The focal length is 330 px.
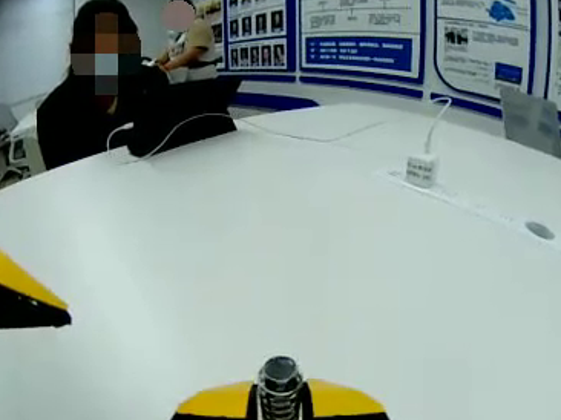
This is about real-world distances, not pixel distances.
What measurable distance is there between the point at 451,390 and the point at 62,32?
4813 millimetres

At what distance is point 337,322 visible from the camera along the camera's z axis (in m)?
0.190

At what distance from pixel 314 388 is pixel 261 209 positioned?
0.826 feet

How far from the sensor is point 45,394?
125mm

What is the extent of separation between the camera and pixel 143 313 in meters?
0.195

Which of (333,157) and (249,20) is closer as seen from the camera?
(333,157)

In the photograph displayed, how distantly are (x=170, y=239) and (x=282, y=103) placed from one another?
3037mm

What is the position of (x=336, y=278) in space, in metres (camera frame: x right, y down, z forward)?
(0.041, 0.050, 0.230)

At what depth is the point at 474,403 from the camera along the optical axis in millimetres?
125

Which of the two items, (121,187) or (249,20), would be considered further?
(249,20)

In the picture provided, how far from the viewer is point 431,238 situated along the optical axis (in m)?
0.277

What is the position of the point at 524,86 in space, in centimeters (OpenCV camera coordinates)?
(144.7, -76.5, 140.8)

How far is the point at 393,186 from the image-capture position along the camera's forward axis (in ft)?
1.275

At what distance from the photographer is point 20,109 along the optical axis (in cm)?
300.8

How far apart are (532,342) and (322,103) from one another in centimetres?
278.0

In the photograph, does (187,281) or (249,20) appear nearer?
(187,281)

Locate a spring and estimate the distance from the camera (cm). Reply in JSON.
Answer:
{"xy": [278, 388], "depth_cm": 9.4}

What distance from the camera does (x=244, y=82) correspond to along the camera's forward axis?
342.5 cm
